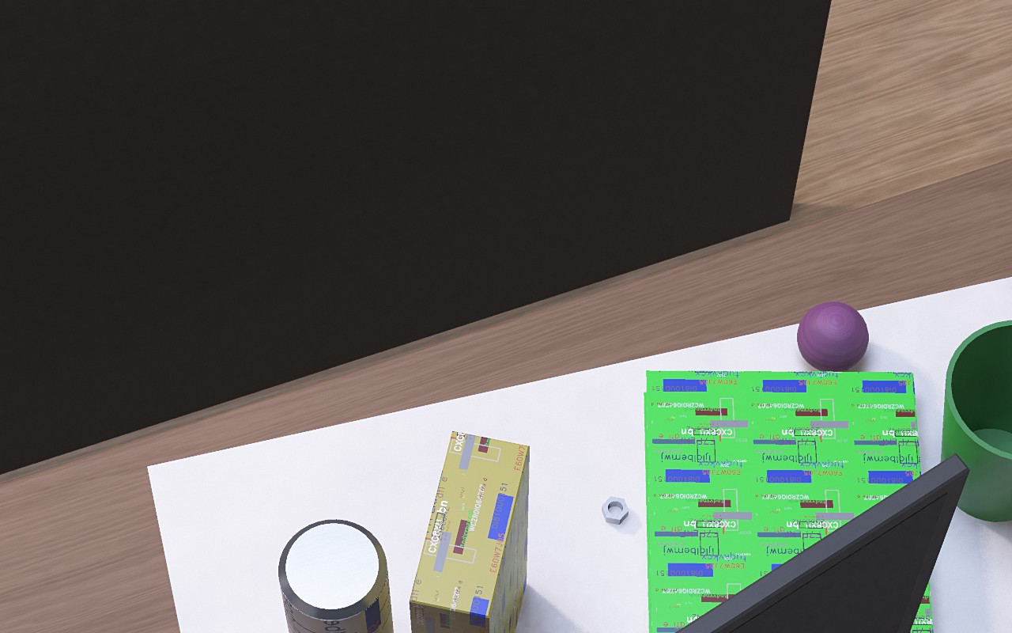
<question>Estimate depth: the box seen at (475, 540). [feet] Round it. Just the number.</question>
<answer>4</answer>
<question>farther from camera: pixel (645, 331) or pixel (801, 163)?</question>
<answer>pixel (801, 163)</answer>
<question>Please tell me the depth of pixel (266, 464) as seen from the camera. [feet] Round it. Just the number.</question>
<answer>5</answer>
<question>how far away is the ball seen at (832, 337) from the camera in this shot
[feet] Round it. Just the number.</question>
<answer>5</answer>
<question>Is the nut seen at (615, 503) located more distant from the camera compared to pixel (171, 96)?</question>
<answer>No</answer>
<question>I'm checking: pixel (647, 532) further than 3.5 ft from the camera?</question>
<answer>Yes</answer>
<question>How far away does pixel (344, 544) sit from the point where this was shot? [feet] Round it. Just the number.</question>
<answer>4</answer>
